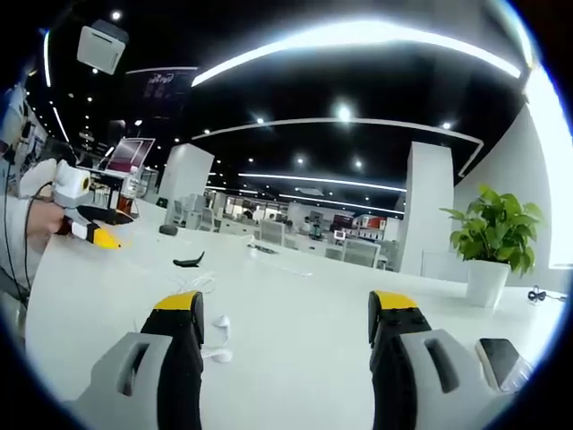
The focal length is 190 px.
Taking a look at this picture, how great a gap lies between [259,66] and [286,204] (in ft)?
12.088

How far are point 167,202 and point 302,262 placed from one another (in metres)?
4.527

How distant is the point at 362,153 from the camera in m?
3.610

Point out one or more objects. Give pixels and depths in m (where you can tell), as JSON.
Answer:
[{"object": "earbuds", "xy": [223, 356], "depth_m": 0.135}, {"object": "strap", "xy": [188, 261], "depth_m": 0.354}, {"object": "phone", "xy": [501, 361]}]

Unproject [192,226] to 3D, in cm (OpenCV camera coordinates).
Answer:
(-203.7, 28.8, 374.4)

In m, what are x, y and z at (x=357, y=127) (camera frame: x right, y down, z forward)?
(1.297, -1.532, 2.952)

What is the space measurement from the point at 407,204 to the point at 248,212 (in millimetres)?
4066

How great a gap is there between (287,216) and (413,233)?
11.715ft

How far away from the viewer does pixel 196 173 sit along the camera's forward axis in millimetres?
4685

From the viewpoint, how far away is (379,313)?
0.264ft

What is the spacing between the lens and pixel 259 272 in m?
0.469

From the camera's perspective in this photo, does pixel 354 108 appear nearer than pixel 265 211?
Yes

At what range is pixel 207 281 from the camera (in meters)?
0.306

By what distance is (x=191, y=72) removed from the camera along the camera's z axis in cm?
73.8

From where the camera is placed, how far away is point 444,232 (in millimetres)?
1809

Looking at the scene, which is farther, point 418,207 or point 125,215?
point 418,207

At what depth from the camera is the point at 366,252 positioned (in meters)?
1.923

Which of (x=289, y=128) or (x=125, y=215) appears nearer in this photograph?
(x=125, y=215)
